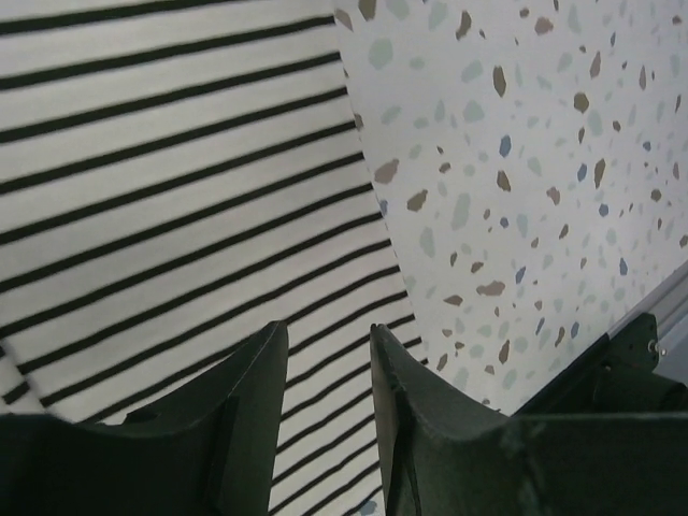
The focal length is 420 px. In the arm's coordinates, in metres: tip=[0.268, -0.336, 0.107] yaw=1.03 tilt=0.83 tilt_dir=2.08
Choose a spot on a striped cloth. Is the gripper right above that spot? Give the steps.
Striped cloth: pixel (187, 198)
Going straight down, the gripper lands at: (252, 283)
Offset right in the image ≈ -0.032 m
Offset up in the image ≈ 0.046 m
Image right, in the arm's axes = (cos(yaw), sin(yaw)) = (cos(1.03), sin(1.03)) = (0.515, 0.857)
Image up, in the arm's axes = (-sin(yaw), cos(yaw)) = (-0.857, 0.515)
Move = offset right × image right + offset up × image up = -0.032 × (0.515, 0.857) + 0.046 × (-0.857, 0.515) = (-0.056, -0.004) m
Goal = tip + move = (0.268, -0.336) + (-0.056, -0.004) = (0.212, -0.340) m
Length of the move = √((-0.056)² + (-0.004)²) = 0.056 m
Lined up (within 0.02 m)? 0.056 ≥ 0.02, so no
